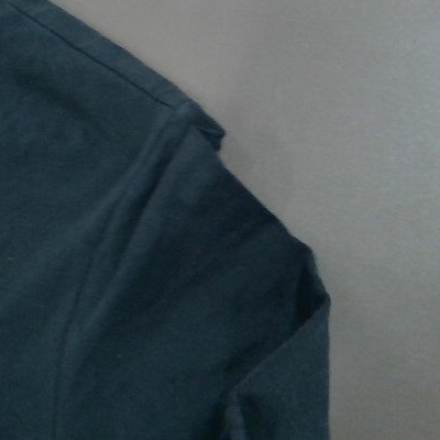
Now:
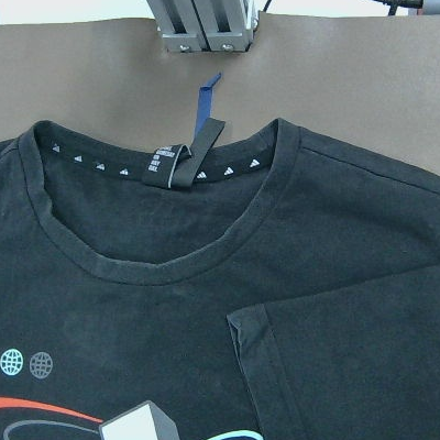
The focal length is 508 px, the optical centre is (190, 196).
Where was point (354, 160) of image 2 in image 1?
[57, 27]
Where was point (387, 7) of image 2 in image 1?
out of view
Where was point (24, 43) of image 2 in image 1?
out of view
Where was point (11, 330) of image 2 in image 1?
out of view
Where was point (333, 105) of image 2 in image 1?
out of view
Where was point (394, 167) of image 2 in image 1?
[96, 44]
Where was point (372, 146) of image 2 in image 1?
[93, 21]
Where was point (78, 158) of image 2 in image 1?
out of view
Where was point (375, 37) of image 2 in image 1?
out of view
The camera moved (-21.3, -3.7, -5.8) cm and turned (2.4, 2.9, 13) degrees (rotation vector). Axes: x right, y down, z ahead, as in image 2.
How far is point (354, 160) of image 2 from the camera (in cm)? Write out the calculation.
Match in image 1: (57, 27)
Lens distortion: small
Without the rotation = (57, 27) rotated by (-2.4, -2.9, -13) degrees = (-2, 85)
Shift in x = -2 - 354 = -356 px
Pixels from centre = -2 - 190 = -192 px
Depth = (focal length * move right - pixels from centre * move ahead) / shift = (508 * (-21.3) - (-192) * (-5.8)) / (-356) = (-10820.4 - 1113.6) / (-356) = -11934 / (-356) = 33.5 cm
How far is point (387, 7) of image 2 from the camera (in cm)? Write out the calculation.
Match in image 1: out of view, so can't triangulate
Depth by eye ≈ 45.0 cm
